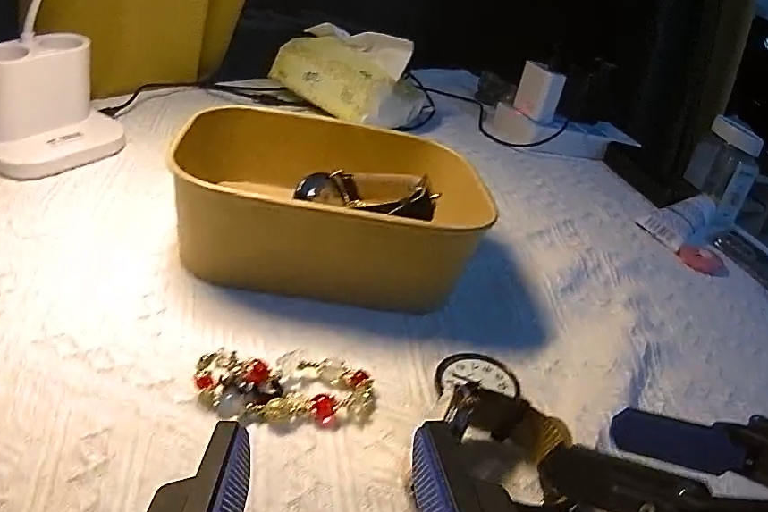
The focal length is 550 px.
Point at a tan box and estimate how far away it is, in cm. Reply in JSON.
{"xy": [240, 160], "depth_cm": 33.2}
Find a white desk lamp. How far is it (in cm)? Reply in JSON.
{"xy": [36, 124], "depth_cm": 33.4}
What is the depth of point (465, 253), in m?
0.26
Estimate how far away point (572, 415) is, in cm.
23.7
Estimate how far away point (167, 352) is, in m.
0.22
